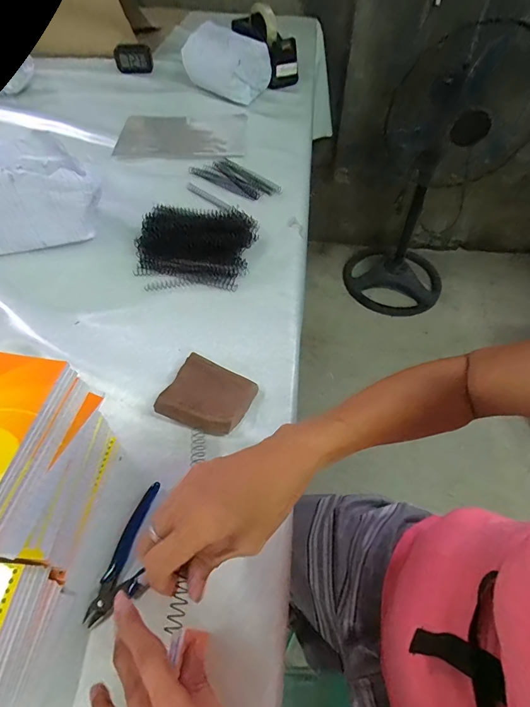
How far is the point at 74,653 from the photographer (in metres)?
0.31

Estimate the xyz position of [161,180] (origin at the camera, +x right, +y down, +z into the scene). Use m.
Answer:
(-0.192, -0.319, 0.719)

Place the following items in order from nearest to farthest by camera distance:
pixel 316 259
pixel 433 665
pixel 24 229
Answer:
1. pixel 433 665
2. pixel 24 229
3. pixel 316 259

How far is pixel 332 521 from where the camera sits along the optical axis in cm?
52.8

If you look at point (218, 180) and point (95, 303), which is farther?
point (218, 180)

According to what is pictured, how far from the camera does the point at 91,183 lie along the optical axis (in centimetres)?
57.0

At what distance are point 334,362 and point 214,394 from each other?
3.625 feet

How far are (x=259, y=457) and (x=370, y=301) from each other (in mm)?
1548

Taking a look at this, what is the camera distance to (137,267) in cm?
57.9

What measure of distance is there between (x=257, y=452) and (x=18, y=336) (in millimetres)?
389

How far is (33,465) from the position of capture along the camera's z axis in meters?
0.28

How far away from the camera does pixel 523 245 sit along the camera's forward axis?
202.1 cm

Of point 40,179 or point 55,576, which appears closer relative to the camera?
point 55,576

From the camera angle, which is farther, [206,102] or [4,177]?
[206,102]

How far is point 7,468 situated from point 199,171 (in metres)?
0.63

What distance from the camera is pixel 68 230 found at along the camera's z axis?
579mm

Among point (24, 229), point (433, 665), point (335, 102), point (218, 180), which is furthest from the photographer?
point (335, 102)

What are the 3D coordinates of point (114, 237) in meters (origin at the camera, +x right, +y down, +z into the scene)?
(-0.239, -0.185, 0.619)

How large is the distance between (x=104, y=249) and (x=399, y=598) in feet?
1.96

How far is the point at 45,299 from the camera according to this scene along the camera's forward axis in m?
0.55

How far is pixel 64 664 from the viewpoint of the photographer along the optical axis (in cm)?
30.5

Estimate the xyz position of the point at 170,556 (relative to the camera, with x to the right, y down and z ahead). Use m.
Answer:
(-0.060, 0.128, 0.246)

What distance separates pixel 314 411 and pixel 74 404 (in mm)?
1128
